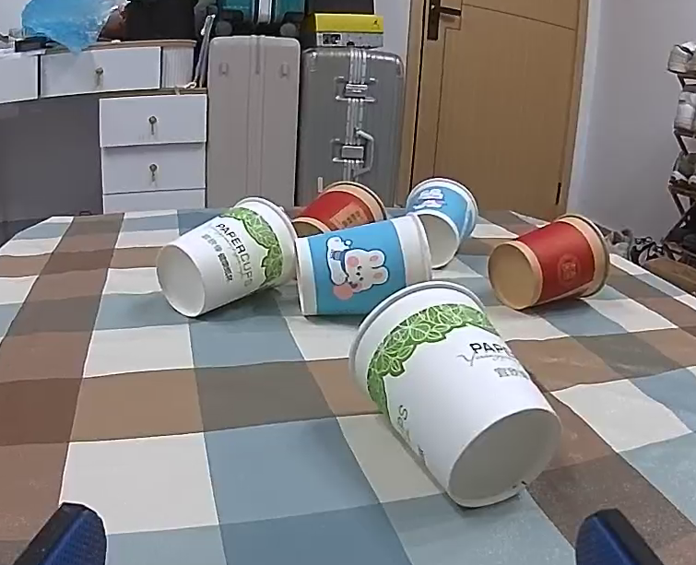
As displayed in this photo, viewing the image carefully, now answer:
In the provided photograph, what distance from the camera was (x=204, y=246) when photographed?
369 millimetres

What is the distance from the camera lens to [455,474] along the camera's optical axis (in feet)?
0.665

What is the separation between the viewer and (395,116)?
1.928m

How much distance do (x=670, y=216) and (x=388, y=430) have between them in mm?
2456

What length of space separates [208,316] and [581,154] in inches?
112.53

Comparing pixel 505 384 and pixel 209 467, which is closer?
pixel 505 384

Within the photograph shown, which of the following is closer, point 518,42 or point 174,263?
point 174,263

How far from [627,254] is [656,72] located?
913 millimetres

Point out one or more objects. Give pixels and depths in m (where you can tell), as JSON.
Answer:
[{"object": "green leaf band", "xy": [402, 349]}, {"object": "blue rabbit cup", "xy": [364, 270], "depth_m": 0.371}]

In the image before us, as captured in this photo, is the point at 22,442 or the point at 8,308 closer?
the point at 22,442

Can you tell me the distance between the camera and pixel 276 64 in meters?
1.757

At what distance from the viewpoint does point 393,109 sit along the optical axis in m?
1.912

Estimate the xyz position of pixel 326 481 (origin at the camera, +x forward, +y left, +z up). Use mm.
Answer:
(230, 9, -84)

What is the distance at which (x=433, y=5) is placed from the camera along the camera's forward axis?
2.334 m

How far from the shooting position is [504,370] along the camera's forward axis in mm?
216

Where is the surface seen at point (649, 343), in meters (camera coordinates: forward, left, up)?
(0.398, -0.236, -0.042)

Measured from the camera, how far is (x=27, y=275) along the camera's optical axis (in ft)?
1.477

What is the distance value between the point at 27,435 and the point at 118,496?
2.80 inches
